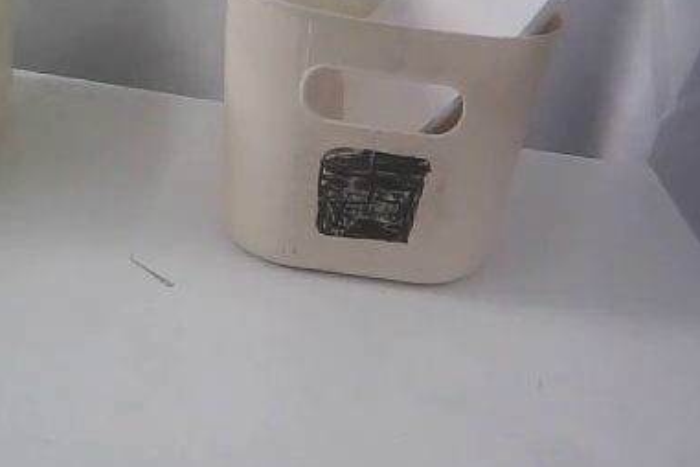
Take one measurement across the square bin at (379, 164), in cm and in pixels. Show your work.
Physical size ≈ 15.0 cm
Edge pixels: (226, 93), (515, 165)
Apparent size = √((515 - 226)² + (165 - 93)²) = 298 px
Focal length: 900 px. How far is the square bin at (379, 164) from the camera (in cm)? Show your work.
Distance = focal length × physical size / apparent size = 900 × 15.0 / 298 = 45.3 cm
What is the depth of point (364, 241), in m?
0.492
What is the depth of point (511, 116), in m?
0.426
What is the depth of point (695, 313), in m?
0.564
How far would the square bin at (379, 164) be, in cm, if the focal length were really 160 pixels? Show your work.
Distance = focal length × physical size / apparent size = 160 × 15.0 / 298 = 8.1 cm
